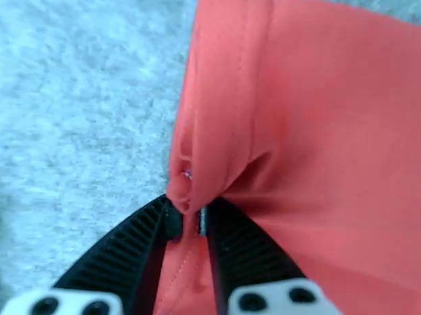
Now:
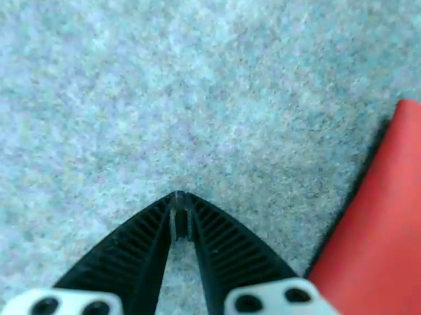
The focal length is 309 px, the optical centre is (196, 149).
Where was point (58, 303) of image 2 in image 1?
on the gripper
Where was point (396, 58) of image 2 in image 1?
out of view
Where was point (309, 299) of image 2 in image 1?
on the gripper
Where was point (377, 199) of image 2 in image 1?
out of view
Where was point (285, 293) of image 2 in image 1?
on the gripper
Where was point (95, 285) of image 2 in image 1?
on the gripper
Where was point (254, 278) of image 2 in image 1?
on the gripper
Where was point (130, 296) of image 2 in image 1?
on the gripper
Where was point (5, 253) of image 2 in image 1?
hidden
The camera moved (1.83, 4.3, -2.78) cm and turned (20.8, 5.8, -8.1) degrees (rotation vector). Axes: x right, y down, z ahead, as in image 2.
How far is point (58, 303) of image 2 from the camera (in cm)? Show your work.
In image 1: it moves with the camera, so can't triangulate
Depth ≈ 7.4 cm
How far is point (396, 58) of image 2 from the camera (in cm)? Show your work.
In image 1: out of view, so can't triangulate
Depth ≈ 11.1 cm
